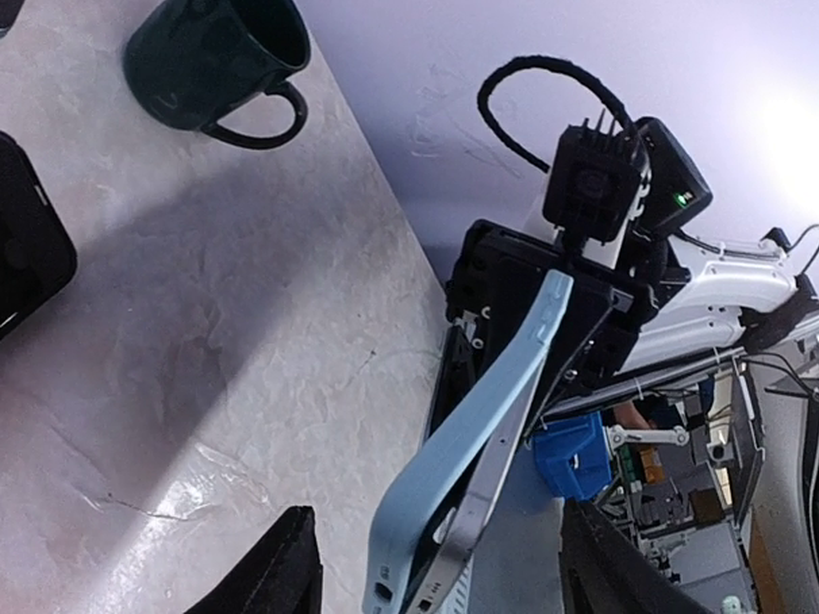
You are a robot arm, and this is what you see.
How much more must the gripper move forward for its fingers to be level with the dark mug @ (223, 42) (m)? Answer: Roughly 0.178 meters.
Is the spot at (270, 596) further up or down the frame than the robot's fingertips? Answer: The spot at (270, 596) is further down in the frame.
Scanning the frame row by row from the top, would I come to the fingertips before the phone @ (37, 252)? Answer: No.
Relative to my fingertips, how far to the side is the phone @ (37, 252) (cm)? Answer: 15.7 centimeters to the left, more or less.
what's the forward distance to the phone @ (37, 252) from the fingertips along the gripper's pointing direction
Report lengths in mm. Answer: 73 millimeters from the fingertips.
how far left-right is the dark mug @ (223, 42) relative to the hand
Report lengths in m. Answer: Probably 0.107 meters to the left.
